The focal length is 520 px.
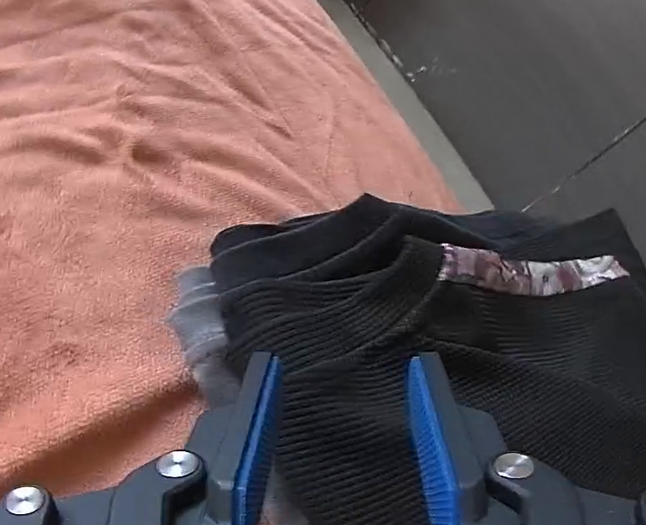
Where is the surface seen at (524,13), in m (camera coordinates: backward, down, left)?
(-0.998, -0.556, -0.453)

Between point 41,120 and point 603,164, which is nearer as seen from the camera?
point 41,120

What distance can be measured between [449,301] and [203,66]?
0.214 meters

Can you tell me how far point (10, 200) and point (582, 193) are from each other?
1099 mm

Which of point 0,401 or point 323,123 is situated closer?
point 0,401

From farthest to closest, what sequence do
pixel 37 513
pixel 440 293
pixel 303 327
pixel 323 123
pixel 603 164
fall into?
pixel 603 164
pixel 323 123
pixel 440 293
pixel 303 327
pixel 37 513

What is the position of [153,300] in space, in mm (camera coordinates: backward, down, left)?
(-223, 17, 76)

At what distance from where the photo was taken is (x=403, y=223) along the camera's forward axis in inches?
8.58

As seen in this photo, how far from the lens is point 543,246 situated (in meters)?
0.276

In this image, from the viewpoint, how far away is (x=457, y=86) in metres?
1.180

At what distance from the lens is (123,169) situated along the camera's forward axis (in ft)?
0.804

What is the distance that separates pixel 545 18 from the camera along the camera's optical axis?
3.179ft

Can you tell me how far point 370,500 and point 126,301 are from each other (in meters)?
0.133

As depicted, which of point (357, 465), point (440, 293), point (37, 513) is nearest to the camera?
point (37, 513)

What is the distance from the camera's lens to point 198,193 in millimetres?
264

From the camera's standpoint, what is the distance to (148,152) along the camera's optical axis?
0.258m

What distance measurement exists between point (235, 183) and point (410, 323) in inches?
5.31

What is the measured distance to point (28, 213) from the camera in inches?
8.21

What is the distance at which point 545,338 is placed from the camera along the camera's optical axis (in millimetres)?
235

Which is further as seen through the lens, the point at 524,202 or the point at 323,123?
the point at 524,202

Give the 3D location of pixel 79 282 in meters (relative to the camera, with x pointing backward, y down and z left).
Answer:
(-0.209, 0.010, 0.107)

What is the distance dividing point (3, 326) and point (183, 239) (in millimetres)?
98

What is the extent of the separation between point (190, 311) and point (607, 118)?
104.5 cm
